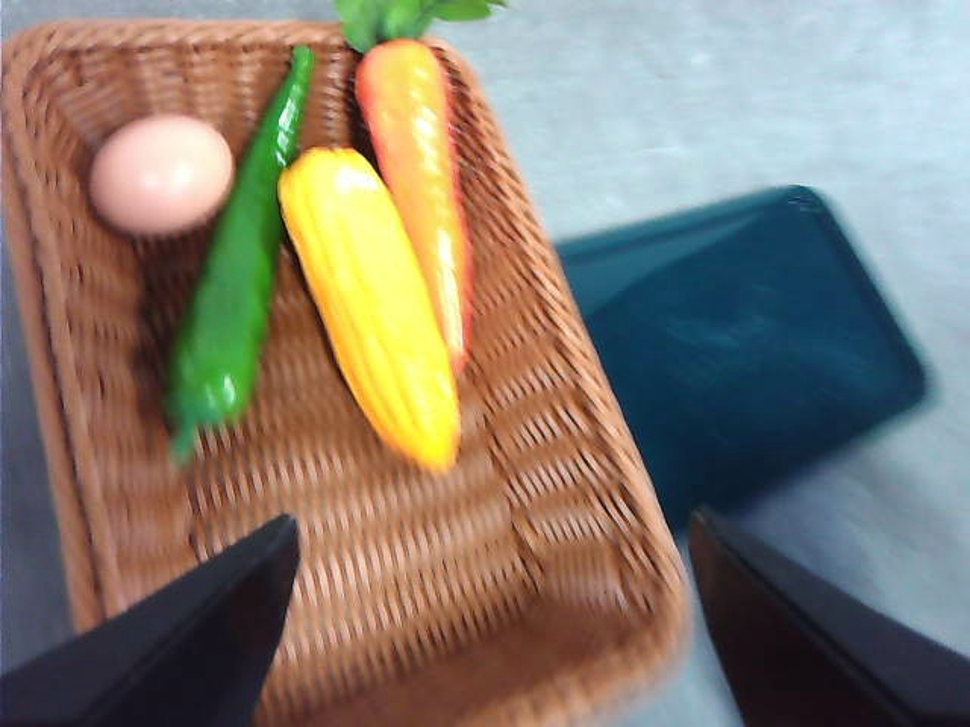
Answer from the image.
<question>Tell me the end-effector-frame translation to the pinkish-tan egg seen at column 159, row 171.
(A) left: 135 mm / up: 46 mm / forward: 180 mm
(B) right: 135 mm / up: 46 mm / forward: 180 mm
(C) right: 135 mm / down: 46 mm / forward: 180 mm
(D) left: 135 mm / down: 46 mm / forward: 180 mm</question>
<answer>A</answer>
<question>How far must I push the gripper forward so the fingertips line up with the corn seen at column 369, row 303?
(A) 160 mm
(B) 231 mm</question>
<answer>A</answer>
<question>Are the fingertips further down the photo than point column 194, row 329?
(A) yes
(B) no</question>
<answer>A</answer>
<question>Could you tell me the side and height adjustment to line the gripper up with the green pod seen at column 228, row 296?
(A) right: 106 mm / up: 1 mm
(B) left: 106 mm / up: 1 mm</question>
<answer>B</answer>
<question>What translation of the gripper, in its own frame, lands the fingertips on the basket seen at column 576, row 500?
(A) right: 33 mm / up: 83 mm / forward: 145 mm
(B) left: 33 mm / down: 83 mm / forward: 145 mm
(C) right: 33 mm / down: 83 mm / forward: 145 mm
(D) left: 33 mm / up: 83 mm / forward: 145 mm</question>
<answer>C</answer>
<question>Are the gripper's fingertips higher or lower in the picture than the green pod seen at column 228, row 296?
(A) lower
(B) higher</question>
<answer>A</answer>
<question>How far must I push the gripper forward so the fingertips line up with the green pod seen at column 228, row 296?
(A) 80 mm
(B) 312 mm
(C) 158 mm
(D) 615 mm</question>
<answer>C</answer>
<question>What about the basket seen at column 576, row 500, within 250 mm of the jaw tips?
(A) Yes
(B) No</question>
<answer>A</answer>
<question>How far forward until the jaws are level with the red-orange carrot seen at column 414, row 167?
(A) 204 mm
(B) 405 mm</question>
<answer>A</answer>
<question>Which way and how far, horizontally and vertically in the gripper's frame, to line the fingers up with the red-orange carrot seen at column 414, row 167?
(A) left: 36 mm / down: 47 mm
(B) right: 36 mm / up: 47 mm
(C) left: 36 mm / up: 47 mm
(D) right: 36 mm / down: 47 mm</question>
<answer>C</answer>
